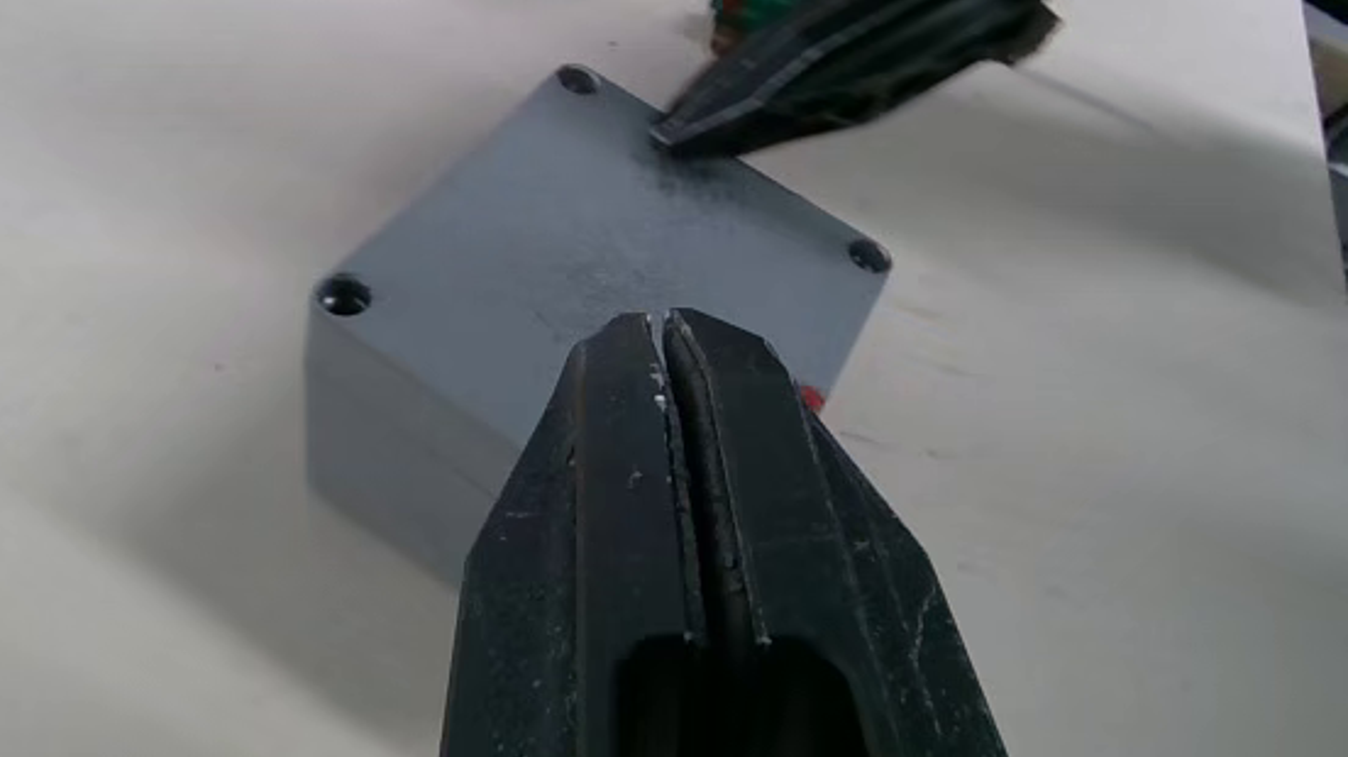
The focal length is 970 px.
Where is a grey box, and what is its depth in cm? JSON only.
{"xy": [396, 443], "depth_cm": 14.3}
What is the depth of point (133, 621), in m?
0.149
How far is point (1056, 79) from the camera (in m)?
0.310
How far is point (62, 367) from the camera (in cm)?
17.2
